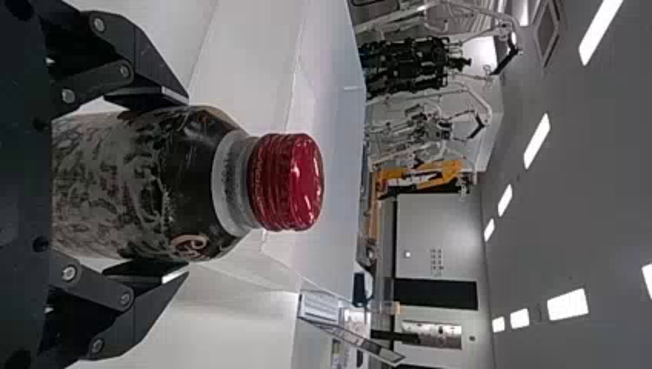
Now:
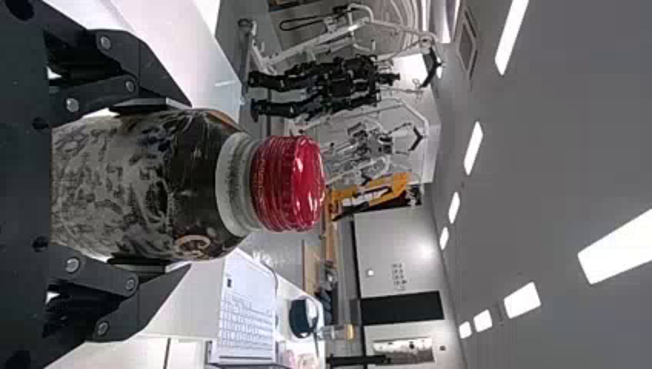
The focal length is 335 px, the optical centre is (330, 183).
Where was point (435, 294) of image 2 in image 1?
[472, 284]
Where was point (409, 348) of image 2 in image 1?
[438, 332]
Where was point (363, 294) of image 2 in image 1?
[398, 274]
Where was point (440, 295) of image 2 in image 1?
[477, 287]
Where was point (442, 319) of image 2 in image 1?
[475, 309]
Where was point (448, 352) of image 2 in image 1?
[477, 343]
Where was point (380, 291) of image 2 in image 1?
[415, 273]
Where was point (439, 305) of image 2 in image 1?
[474, 295]
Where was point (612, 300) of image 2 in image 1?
out of view
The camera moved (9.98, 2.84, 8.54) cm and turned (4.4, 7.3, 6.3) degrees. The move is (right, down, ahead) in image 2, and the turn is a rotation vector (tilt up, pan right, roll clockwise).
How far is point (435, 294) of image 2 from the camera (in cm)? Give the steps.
Same point in image 1: (472, 284)
Lens distortion: small
Corrected for the turn = (472, 284) rotated by (-4.4, -7.3, -6.3) degrees = (438, 294)
Disparity in x = 438 - 435 = 3 px, too small to triangulate
Depth by eye ≈ 725.4 cm
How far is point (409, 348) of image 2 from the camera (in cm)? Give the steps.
Same point in image 1: (438, 332)
Lens distortion: small
Corrected for the turn = (438, 332) rotated by (-4.4, -7.3, -6.3) degrees = (412, 347)
Disparity in x = 412 - 409 = 3 px, too small to triangulate
Depth by eye ≈ 708.4 cm
